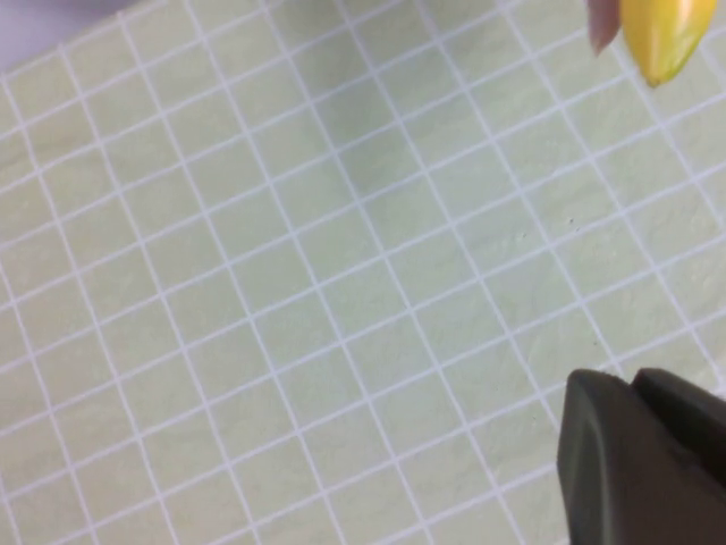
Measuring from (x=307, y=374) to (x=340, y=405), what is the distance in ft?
0.096

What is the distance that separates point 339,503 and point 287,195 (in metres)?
0.201

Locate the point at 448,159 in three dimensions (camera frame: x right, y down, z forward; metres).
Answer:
(0.059, -0.084, 0.451)

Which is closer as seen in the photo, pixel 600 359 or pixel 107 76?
pixel 600 359

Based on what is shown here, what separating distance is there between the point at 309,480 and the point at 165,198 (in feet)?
0.704

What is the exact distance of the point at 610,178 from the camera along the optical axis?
17.04 inches

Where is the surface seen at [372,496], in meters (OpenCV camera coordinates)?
(0.008, 0.126, 0.417)

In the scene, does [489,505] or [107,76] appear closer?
[489,505]

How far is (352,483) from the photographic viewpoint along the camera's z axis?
1.380 feet

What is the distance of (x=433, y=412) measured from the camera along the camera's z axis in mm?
421

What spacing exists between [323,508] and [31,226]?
282mm

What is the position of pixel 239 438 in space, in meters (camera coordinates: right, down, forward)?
(-0.075, 0.095, 0.436)

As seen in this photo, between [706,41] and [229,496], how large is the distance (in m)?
0.416

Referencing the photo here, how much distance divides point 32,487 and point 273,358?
0.179 meters

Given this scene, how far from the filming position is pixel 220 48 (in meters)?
0.493

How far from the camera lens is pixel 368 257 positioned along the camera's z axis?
44.6 centimetres

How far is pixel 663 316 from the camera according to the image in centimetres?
41.3

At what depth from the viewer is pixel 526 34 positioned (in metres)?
0.460

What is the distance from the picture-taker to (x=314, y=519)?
16.54 inches

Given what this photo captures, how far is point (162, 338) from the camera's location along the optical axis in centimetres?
45.7
